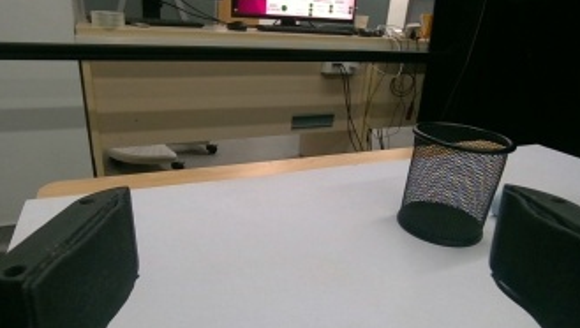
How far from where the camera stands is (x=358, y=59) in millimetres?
1336

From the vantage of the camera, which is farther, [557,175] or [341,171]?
[557,175]

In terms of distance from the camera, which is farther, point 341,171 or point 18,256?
point 341,171

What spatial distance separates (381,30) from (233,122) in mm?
895

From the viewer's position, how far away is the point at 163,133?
1467 millimetres

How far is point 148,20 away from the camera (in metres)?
1.618

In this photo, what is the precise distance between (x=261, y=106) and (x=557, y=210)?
154.6cm

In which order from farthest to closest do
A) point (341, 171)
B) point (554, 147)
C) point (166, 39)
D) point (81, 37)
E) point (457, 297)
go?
point (554, 147) → point (166, 39) → point (81, 37) → point (341, 171) → point (457, 297)

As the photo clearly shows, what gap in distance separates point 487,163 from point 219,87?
4.155 ft

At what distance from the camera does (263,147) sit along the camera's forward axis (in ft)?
8.109

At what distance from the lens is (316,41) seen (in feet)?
5.119

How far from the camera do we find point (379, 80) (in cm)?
177.2

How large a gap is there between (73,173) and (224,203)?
1.159m

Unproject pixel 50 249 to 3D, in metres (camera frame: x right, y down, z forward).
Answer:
(-0.040, 0.014, 0.061)

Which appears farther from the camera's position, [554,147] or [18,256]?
[554,147]

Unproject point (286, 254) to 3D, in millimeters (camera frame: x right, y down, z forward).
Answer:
(-3, 79, 332)

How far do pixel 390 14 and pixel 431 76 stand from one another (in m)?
3.832

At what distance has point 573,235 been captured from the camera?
0.069 m

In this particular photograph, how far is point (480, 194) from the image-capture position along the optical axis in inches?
13.75

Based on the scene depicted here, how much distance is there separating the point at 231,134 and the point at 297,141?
1.039 metres

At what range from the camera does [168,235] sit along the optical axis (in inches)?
13.55

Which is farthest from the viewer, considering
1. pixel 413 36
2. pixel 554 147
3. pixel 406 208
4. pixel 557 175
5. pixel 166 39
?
pixel 413 36

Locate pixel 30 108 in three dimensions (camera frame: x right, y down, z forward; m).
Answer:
(-0.846, -0.181, 1.208)
